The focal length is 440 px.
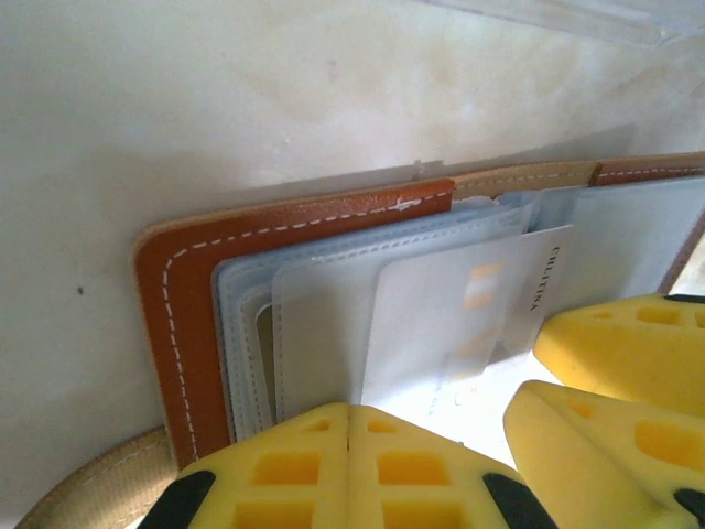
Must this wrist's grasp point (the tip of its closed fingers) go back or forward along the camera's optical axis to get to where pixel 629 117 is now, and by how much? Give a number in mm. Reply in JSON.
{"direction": "forward", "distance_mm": 18}

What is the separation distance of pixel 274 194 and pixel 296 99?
15 mm

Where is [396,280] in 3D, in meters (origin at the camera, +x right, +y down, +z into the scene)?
(0.010, 0.002, 0.082)

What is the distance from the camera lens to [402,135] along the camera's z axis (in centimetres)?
7.7

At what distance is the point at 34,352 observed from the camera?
0.06 m

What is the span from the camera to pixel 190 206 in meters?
0.06

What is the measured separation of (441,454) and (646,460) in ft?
0.12

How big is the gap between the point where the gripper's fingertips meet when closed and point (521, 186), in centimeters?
6.5

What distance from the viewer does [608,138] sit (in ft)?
0.37

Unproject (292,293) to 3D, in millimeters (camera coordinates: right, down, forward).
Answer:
(-9, 4, 72)

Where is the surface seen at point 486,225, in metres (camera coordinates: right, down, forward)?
(0.028, -0.009, 0.087)

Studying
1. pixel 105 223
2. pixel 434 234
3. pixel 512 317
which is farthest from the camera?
pixel 512 317

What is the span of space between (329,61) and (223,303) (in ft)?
0.13

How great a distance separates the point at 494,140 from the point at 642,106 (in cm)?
5.5

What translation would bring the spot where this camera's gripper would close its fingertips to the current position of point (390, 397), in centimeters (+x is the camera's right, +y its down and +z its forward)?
(1.0, -0.4, 0.6)

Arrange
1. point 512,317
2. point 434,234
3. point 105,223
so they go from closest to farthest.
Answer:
1. point 105,223
2. point 434,234
3. point 512,317

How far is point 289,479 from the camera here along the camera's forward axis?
7.2 centimetres

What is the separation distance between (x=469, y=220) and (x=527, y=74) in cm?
3.1

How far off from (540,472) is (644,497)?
0.03 m

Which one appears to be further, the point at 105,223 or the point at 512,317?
the point at 512,317

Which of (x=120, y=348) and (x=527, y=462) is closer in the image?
(x=120, y=348)

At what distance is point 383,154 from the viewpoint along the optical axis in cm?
7.7

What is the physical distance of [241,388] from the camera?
78 millimetres

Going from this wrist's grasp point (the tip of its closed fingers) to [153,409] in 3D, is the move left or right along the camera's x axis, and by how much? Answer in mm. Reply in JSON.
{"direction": "left", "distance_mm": 36}

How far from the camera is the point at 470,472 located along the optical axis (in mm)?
64

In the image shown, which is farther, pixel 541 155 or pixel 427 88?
pixel 541 155

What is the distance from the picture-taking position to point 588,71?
0.09m
